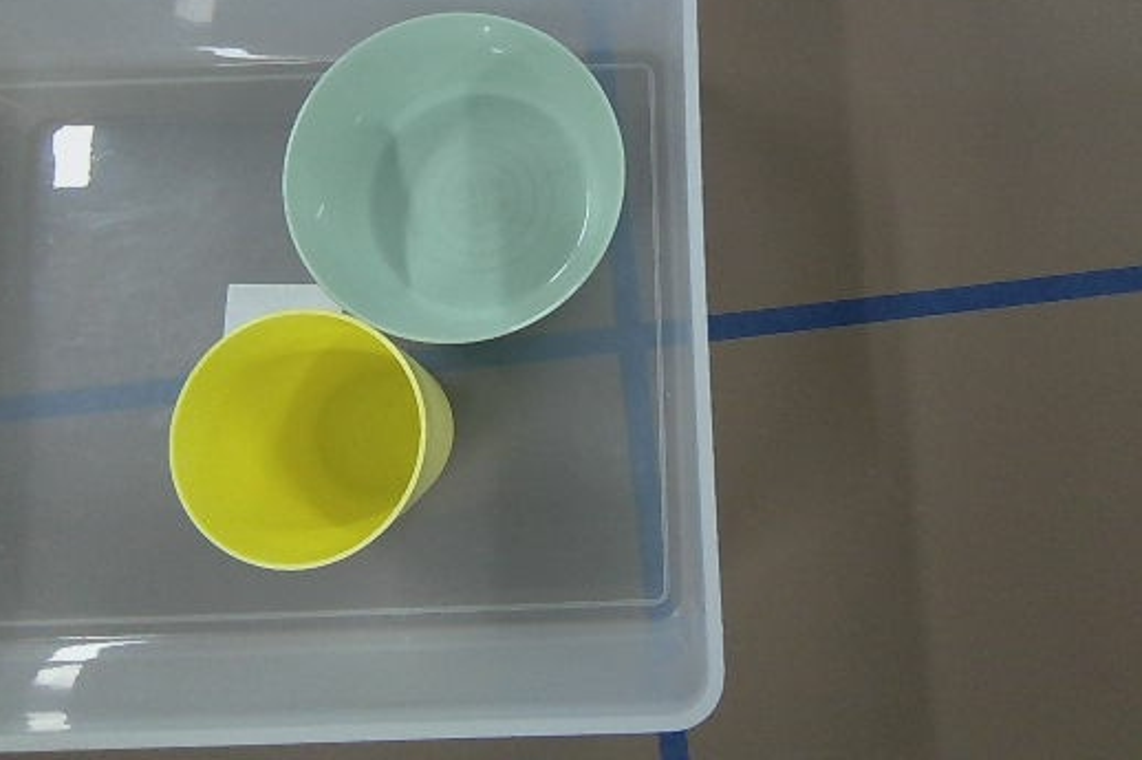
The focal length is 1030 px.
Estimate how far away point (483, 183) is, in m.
0.404
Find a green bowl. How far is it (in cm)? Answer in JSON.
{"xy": [455, 175], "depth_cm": 40.5}
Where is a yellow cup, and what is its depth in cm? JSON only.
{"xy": [307, 435], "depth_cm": 37.7}
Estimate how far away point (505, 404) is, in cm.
39.0
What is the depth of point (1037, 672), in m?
0.373
